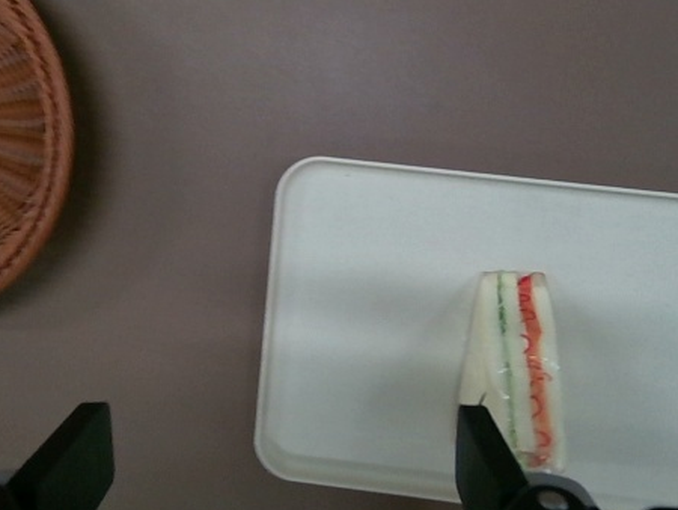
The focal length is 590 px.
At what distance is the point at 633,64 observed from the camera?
422 millimetres

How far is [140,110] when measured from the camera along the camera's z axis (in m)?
0.45

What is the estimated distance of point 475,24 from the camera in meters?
0.42

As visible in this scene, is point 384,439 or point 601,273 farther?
point 384,439

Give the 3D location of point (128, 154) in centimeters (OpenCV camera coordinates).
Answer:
(-16.7, -8.0, 45.8)

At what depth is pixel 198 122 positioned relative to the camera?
1.480 feet

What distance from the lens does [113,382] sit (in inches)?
19.43

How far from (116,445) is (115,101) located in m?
0.29

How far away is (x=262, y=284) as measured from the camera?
1.543ft

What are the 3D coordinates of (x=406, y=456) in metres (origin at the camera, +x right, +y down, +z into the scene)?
(0.055, 0.163, 0.486)

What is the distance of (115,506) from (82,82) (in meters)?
0.36

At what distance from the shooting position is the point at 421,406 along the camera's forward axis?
47.8 cm

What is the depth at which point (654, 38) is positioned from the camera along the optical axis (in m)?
0.42

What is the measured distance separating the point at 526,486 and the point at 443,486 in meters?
0.41

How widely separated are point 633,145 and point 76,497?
43.2 centimetres

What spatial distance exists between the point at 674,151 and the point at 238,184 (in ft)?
1.08

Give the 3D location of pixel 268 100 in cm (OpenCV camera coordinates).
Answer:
(-5.4, -12.0, 44.5)

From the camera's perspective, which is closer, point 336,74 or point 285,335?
point 336,74

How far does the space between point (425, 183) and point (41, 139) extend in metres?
0.30

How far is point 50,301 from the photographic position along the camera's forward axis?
1.588ft

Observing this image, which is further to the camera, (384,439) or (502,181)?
(384,439)
